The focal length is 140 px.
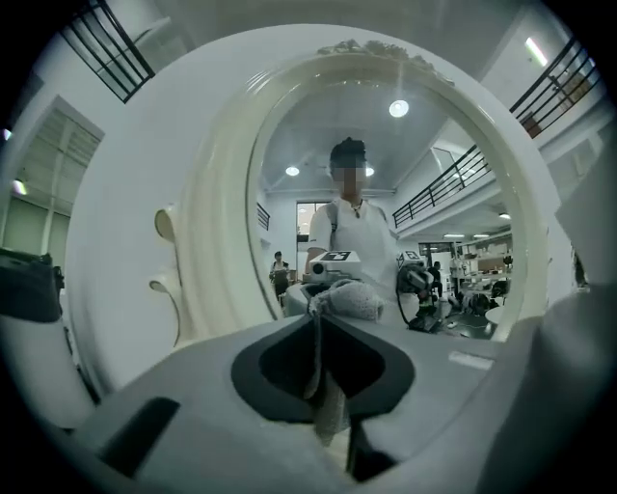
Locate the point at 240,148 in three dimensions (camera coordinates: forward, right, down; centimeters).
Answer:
(12.9, -7.5, -10.2)

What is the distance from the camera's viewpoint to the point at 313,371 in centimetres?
9.4

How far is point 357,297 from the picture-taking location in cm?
11.3

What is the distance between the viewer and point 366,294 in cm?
11.2

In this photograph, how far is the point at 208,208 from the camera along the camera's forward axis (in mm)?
107

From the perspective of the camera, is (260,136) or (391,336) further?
(260,136)

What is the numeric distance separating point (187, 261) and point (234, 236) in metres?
0.043

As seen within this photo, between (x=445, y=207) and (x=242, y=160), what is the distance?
5639 millimetres

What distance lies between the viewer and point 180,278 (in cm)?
9.1

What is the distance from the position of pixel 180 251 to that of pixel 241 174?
91mm

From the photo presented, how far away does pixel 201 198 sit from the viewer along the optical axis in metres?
0.107

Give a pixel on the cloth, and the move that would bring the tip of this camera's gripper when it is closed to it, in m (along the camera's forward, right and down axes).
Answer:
(348, 298), offset (0.004, 0.022, -0.009)

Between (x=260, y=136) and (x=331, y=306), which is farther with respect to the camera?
(x=260, y=136)

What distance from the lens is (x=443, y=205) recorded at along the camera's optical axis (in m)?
3.640

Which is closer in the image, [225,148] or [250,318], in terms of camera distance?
[250,318]

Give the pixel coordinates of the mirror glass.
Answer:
(386, 182)

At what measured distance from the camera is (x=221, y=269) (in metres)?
0.100

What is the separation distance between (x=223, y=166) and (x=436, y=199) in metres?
6.319

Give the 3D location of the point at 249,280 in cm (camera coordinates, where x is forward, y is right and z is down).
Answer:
(11.2, -5.1, 2.9)
